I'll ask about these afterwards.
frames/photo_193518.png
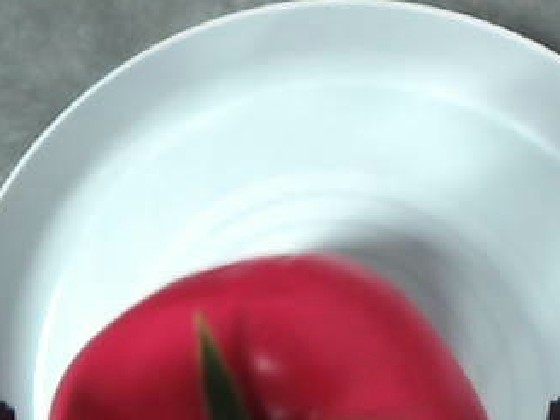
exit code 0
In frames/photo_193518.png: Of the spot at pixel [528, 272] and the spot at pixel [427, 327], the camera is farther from the spot at pixel [528, 272].
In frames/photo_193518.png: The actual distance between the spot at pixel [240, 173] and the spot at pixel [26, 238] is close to 5.8 centimeters.
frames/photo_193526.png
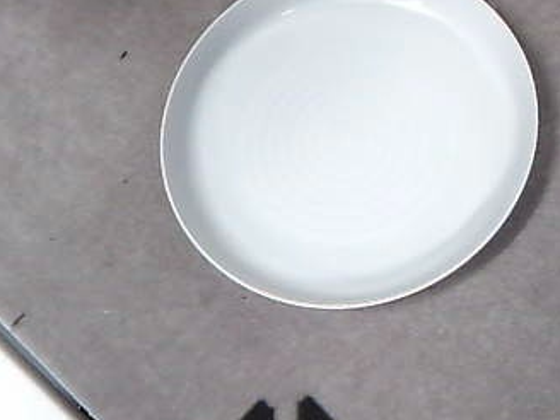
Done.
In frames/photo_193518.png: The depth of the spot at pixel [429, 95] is 18.2 centimeters.
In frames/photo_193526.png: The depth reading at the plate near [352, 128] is 39.5 centimeters.
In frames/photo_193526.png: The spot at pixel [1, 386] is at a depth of 39.5 centimeters.
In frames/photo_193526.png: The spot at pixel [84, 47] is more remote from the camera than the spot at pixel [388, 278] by 9.0 centimeters.
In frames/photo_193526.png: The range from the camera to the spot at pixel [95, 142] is 43.1 centimeters.
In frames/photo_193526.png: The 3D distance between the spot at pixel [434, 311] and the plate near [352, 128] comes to 10.2 centimeters.
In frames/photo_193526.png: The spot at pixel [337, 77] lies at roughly 40.6 centimeters from the camera.
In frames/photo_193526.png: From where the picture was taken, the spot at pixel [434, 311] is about 36.0 centimeters away.
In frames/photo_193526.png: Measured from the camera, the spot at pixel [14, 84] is 45.5 centimeters away.
